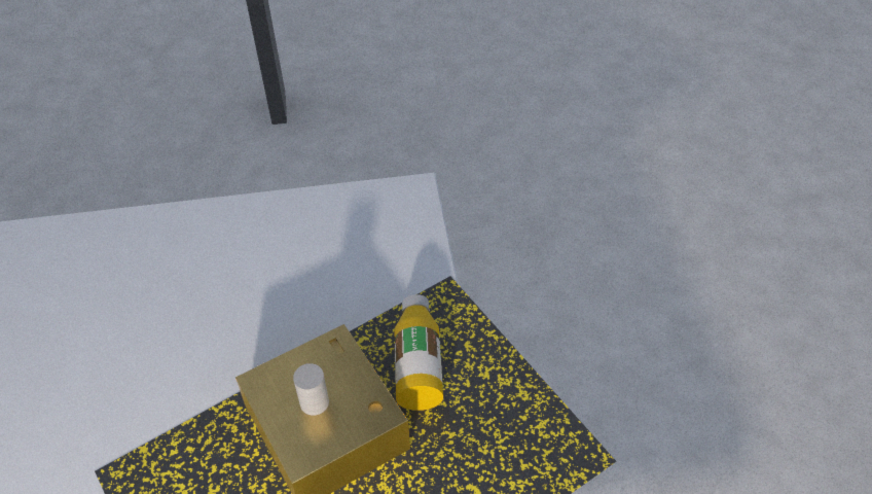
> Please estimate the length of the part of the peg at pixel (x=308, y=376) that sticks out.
49 millimeters.
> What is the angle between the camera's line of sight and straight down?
40°.
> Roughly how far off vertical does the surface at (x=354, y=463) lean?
0°.
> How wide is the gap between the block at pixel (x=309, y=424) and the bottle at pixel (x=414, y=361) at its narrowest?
10 millimeters.
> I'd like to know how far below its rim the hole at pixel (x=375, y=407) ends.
5 millimeters.
